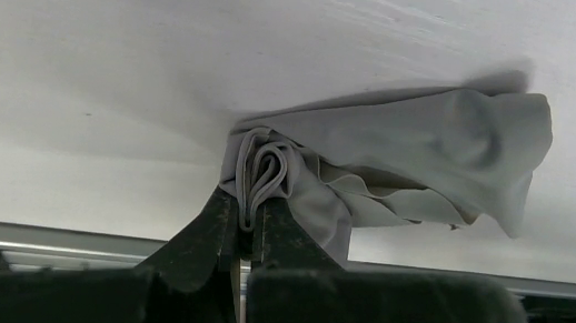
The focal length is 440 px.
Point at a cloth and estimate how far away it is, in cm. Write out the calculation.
Position in the image: (452, 157)
Edges: (235, 198), (544, 156)
Span in pixels = √((544 − 235)² + (198 − 156)²) = 312 px
True span ≈ 9.3 cm
Depth = focal length × true span ÷ span in pixels = 440 × 9.3 ÷ 312 = 13.1 cm
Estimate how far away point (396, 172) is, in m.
0.148
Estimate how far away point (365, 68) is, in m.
0.113
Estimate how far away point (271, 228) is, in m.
0.098
